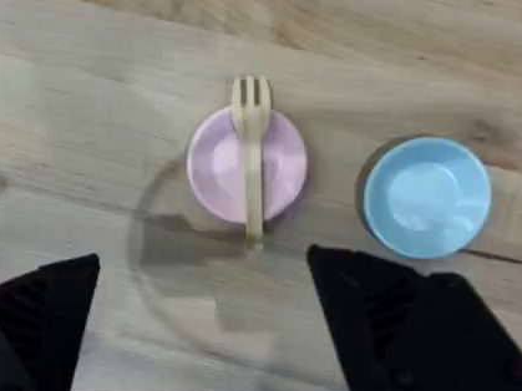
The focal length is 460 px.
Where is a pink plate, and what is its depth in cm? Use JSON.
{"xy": [214, 169], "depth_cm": 31.0}
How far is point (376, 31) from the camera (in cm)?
29.3
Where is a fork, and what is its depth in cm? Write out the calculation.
Location: (251, 103)
Opposite edges: (251, 76), (251, 247)
Size in the image = 247 - 76 = 171 px
Real size: about 11.6 cm
Distance from the camera = focal length * real size / size in the image = 460 * 11.6 / 171 = 31.2 cm
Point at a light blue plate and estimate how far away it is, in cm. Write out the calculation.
Location: (427, 182)
Opposite edges: (364, 197), (490, 197)
Size in the image = 490 - 364 = 126 px
Real size: about 7.8 cm
Distance from the camera = focal length * real size / size in the image = 460 * 7.8 / 126 = 28.5 cm
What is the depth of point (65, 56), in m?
0.31
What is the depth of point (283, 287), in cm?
32.3
